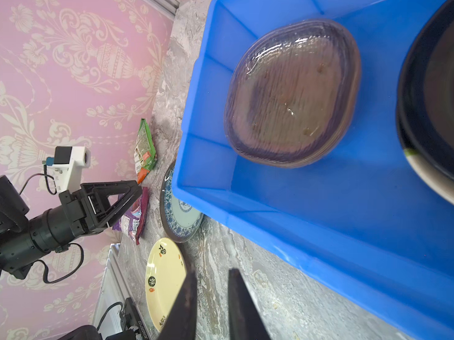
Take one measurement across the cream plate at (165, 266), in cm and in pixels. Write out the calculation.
Real size ≈ 15.9 cm
Edges: (155, 327), (171, 240)
Size in pixels = √((171 - 155)² + (327 - 240)²) = 88 px
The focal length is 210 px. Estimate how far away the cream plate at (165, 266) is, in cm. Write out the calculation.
Depth = focal length · real size / size in pixels = 210 · 15.9 / 88 = 37.9 cm
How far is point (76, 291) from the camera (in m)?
0.656
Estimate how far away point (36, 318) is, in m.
0.604
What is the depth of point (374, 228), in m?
0.178
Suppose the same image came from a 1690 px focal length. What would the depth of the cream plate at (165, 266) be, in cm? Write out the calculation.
Depth = focal length · real size / size in pixels = 1690 · 15.9 / 88 = 305.4 cm
